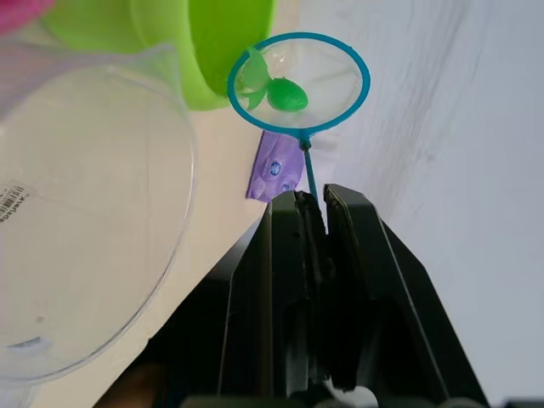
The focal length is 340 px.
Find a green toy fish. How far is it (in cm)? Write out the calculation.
Position in the image: (286, 95)
Edge pixels: (250, 109), (277, 78)
Size in pixels = √((277 - 250)² + (109 - 78)²) = 41 px
Physical size ≈ 2.3 cm
Depth = focal length · physical size / size in pixels = 340 · 2.3 / 41 = 19.1 cm
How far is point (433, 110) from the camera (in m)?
0.601
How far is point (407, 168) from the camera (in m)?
0.639
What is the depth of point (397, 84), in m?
0.592
